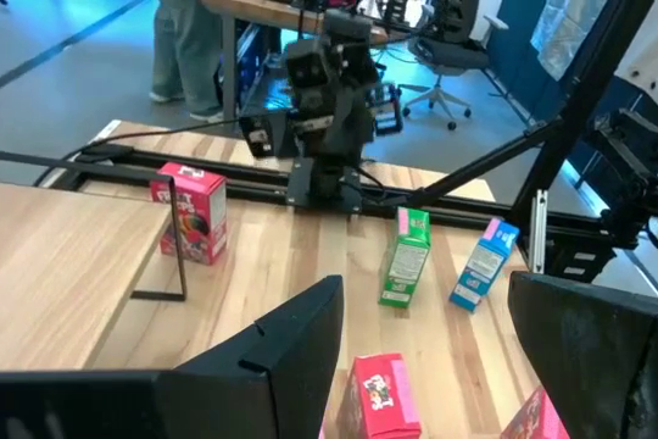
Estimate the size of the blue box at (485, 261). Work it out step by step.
Physical size ≈ 13.9 cm
Opposite edges: (460, 305), (508, 224)
Size in the image = √((508 - 460)² + (305 - 224)²) = 94 px
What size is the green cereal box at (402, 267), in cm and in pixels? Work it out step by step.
Physical size ≈ 13.9 cm
Opposite edges: (393, 305), (418, 210)
Size in the image = √((418 - 393)² + (305 - 210)²) = 98 px
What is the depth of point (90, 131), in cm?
216.8
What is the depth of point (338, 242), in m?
0.638
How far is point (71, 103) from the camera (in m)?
2.346
